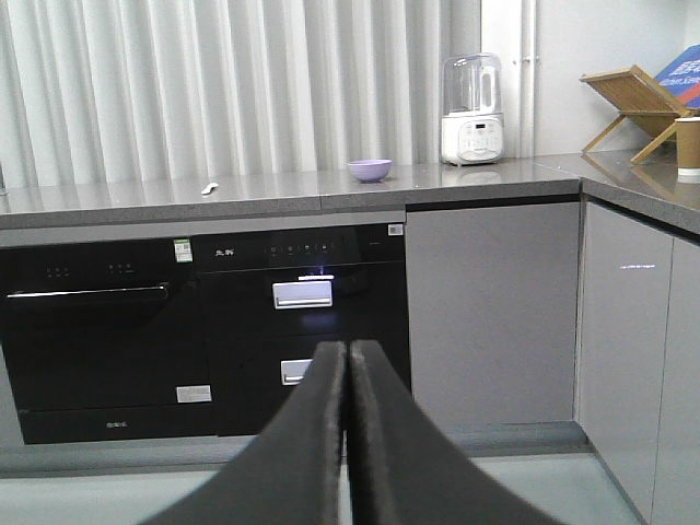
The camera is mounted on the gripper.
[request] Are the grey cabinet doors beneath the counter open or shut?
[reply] The grey cabinet doors are shut.
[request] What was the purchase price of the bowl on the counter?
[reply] The price of the bowl cannot be determined from the photo.
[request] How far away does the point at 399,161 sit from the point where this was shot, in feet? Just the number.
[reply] 6.7
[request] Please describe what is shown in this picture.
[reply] The picture shows a kitchen with a dark countertop holding a purple bowl, a white appliance with a clear upper part and a wooden rack, above black and grey cabinet fronts, with a pale curtain behind and a dark gripper in the foreground.
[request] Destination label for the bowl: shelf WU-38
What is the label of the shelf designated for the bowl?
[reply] The designated shelf is labelled WU-38.
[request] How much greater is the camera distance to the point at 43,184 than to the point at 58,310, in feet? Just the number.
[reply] 1.9
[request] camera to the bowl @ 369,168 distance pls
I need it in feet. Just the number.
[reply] 5.1
